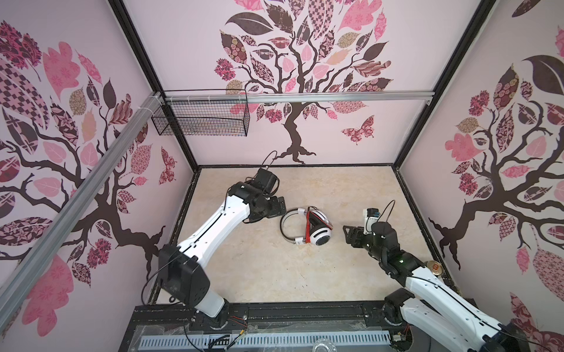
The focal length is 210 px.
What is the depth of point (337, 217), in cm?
103.3
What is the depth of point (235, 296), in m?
0.804
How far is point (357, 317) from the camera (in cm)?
76.7
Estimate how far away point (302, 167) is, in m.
1.234
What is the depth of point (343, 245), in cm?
93.3
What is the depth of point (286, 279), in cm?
84.4
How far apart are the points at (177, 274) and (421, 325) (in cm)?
64.8
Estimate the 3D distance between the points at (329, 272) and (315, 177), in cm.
51.5
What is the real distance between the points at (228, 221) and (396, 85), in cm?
91.7
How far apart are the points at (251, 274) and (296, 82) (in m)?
0.820
